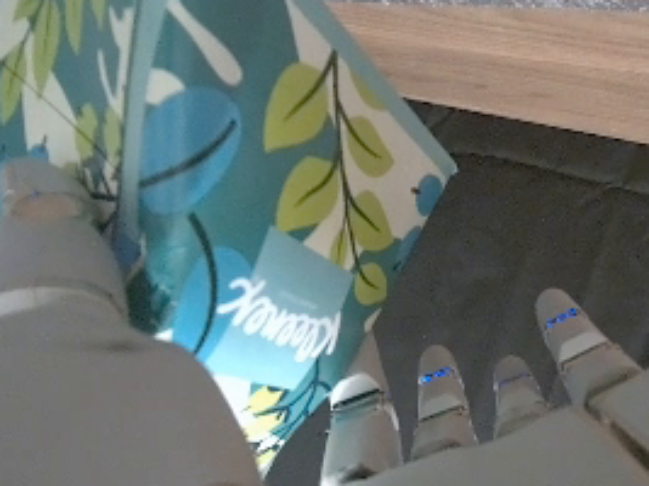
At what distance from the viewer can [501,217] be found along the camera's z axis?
68.8 centimetres

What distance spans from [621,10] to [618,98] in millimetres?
150

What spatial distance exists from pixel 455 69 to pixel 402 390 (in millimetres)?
387

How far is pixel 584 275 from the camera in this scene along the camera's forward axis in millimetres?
596

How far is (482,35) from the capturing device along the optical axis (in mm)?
521

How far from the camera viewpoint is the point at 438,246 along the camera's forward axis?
74.8 cm

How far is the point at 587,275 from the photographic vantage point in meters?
0.59

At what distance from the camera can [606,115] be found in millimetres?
553

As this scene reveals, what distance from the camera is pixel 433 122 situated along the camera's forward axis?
801mm

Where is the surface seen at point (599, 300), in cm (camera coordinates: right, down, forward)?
(31.5, 5.9, 57.8)

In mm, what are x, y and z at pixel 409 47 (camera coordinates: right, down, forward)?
(102, -201, 640)

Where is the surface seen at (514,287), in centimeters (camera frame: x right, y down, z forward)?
(24.0, 5.2, 65.4)

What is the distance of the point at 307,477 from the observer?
2.701 ft

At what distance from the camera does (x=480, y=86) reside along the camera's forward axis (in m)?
0.65
